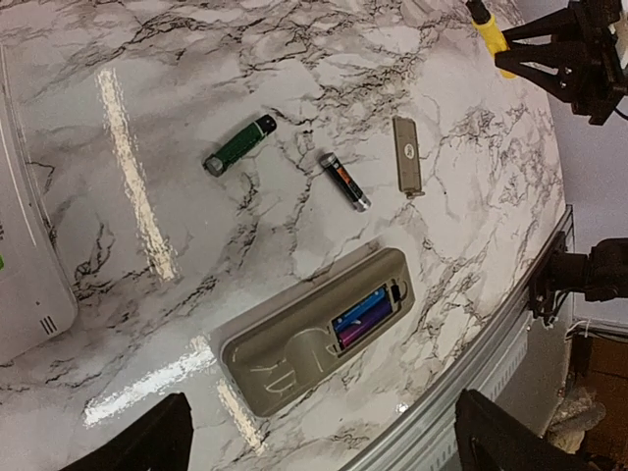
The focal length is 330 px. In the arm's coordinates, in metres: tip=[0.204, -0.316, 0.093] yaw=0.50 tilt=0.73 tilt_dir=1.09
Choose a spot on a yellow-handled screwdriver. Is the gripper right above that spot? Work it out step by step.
Yellow-handled screwdriver: at (485, 22)
Spot straight below the gripper: (237, 350)
Offset right in the picture ≈ 0.159 m
Offset up in the picture ≈ 0.208 m
Picture right, in the arm's axes = (cos(yaw), sin(yaw)) = (cos(0.50), sin(0.50)) = (0.878, 0.479)
Picture up, in the arm's axes = (-sin(yaw), cos(yaw)) = (-0.479, 0.878)
Move = offset right · picture right + offset up · picture up = 0.159 · (0.878, 0.479) + 0.208 · (-0.479, 0.878) = (0.040, 0.259) m
Target = tip + move = (0.204, -0.316) + (0.040, 0.259) = (0.244, -0.057) m
Distance to move = √(0.040² + 0.259²) = 0.262 m
Lined up (within 0.02 m)? 0.262 ≥ 0.02, so no
